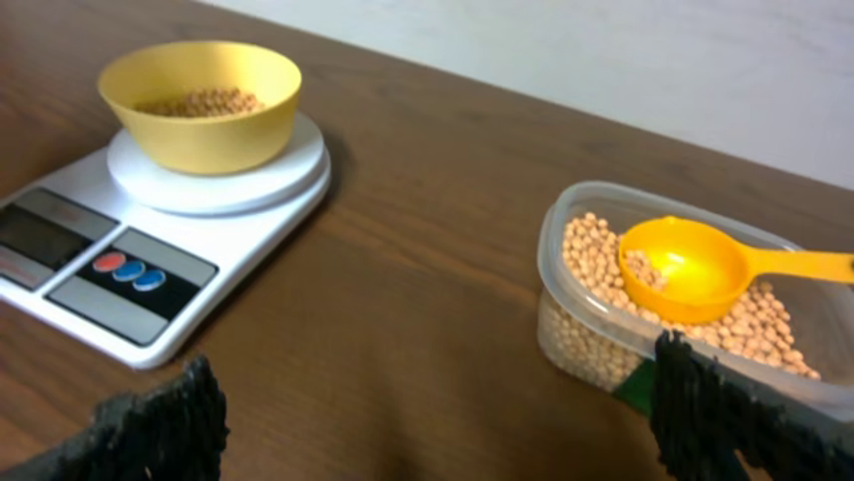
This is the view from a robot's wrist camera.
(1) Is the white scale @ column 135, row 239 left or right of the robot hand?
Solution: Left.
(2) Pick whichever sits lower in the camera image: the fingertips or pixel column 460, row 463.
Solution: Pixel column 460, row 463.
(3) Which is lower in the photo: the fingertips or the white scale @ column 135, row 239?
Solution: The fingertips.
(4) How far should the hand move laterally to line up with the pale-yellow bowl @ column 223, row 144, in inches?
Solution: 4.7 inches to the left.
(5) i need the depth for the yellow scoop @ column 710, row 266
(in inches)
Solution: About 9.9 inches.
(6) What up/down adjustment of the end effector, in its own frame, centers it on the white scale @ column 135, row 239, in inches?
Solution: 1.3 inches down.
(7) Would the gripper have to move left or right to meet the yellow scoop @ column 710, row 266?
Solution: Right.
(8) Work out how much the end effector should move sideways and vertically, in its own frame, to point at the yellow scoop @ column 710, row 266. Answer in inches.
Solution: 6.6 inches to the right and 1.9 inches down.
